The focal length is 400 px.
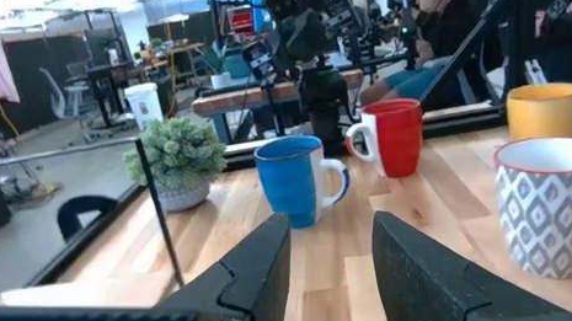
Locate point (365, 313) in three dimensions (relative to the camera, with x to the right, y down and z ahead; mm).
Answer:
(71, 134, 347)

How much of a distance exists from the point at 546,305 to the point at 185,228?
22.16 inches

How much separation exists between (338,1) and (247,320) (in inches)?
22.26

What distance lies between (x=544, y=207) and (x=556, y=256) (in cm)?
5.0

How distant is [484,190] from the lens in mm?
511

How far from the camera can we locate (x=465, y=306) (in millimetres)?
59

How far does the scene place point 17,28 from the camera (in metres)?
4.900

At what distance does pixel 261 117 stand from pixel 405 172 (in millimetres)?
1411

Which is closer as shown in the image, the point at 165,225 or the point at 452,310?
the point at 452,310

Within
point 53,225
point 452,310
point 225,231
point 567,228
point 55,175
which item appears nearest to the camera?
point 452,310

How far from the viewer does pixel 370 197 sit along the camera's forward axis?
0.559 metres

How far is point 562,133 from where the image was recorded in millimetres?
495

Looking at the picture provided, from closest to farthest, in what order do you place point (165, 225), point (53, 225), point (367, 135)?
point (165, 225), point (367, 135), point (53, 225)

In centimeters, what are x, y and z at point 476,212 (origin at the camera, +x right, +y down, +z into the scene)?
(22.6, 6.1, 46.3)

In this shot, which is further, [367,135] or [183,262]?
[367,135]

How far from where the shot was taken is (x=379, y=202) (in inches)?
21.16

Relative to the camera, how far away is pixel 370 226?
1.581 feet

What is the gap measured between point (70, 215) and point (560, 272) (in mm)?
670

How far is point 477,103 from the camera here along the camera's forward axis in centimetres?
84.0

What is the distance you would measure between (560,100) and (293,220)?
0.365 m

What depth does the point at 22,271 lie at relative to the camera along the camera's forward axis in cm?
246.9

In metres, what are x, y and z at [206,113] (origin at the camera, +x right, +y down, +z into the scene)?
(-0.371, -0.218, 1.876)

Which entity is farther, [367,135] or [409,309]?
[367,135]
